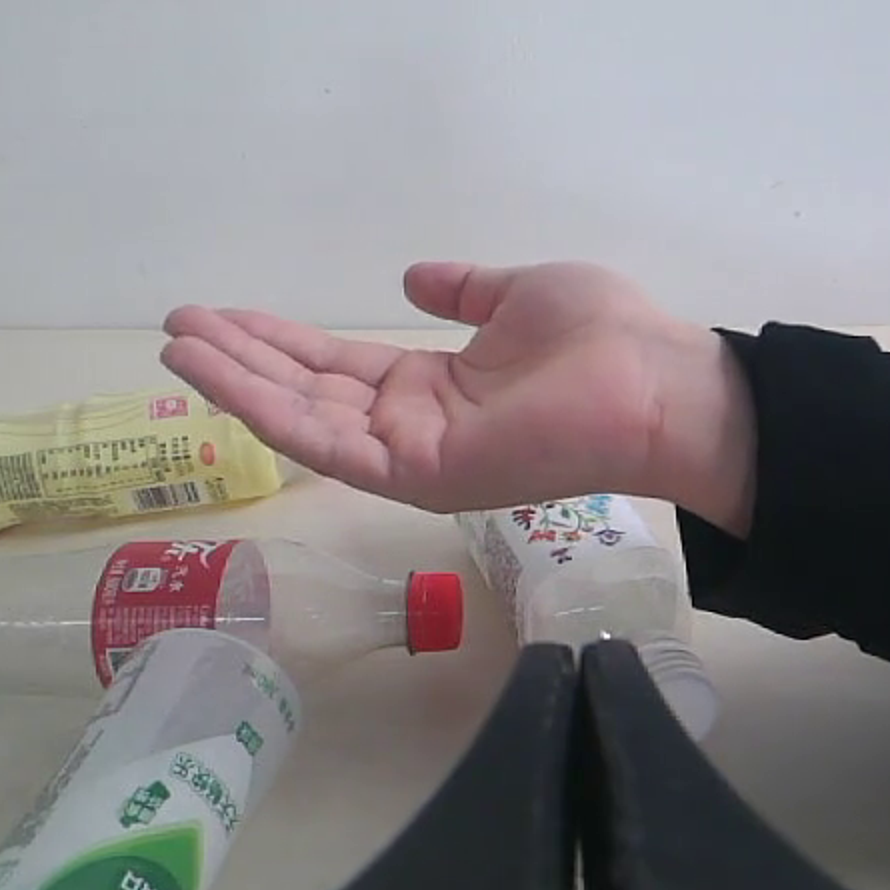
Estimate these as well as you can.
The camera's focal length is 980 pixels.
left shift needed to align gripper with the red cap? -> yes
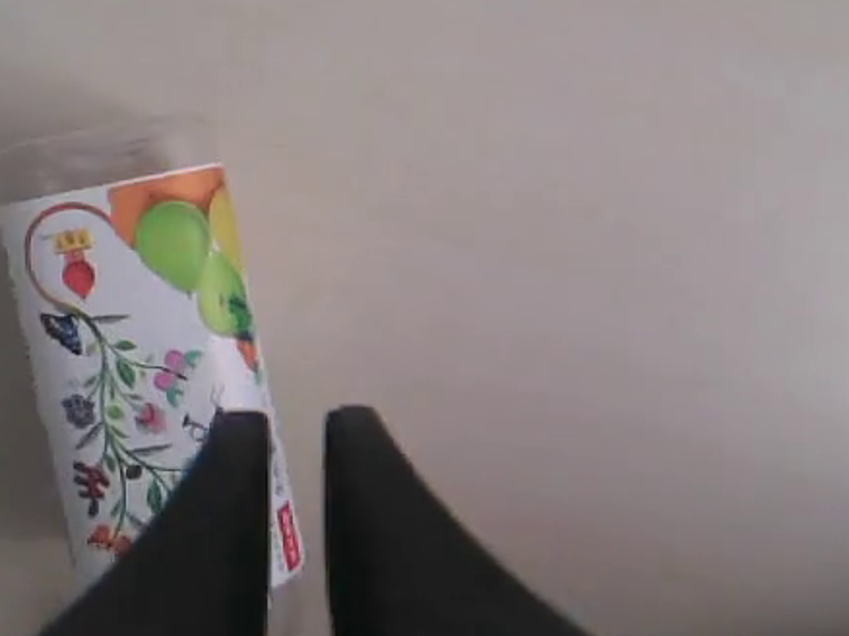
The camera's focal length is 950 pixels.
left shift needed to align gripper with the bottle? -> yes
